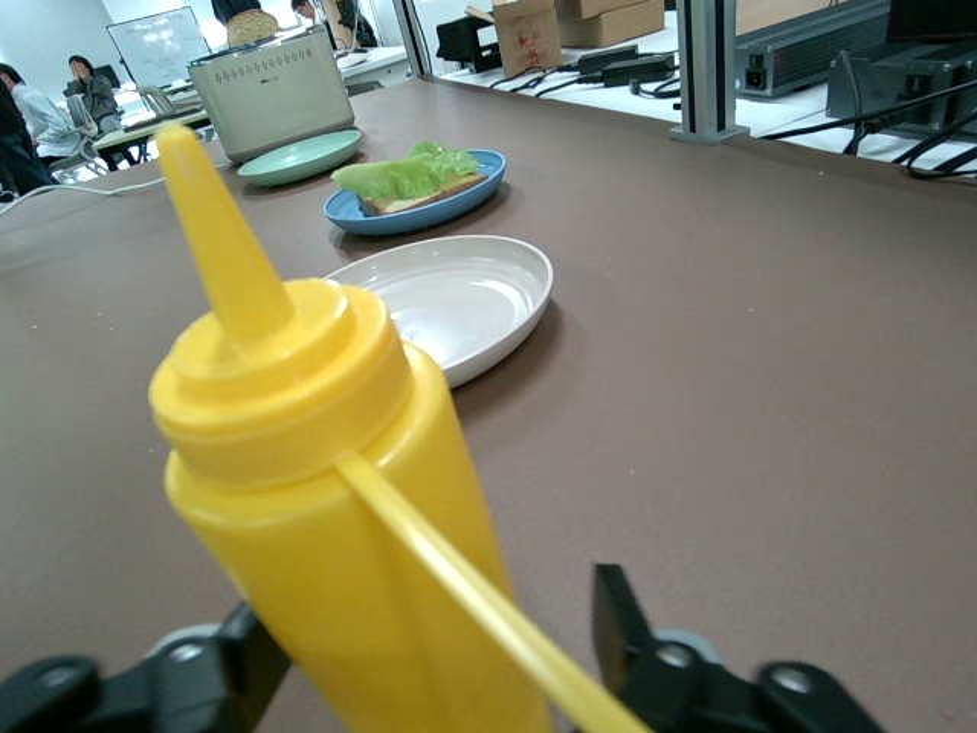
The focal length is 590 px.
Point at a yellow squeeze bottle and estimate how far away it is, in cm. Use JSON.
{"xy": [293, 381], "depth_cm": 8.0}
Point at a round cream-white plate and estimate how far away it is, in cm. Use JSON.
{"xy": [466, 297], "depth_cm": 41.7}
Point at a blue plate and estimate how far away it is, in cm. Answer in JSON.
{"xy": [351, 222], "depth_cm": 56.0}
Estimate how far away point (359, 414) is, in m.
0.08
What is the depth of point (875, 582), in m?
0.19
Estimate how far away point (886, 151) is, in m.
0.49
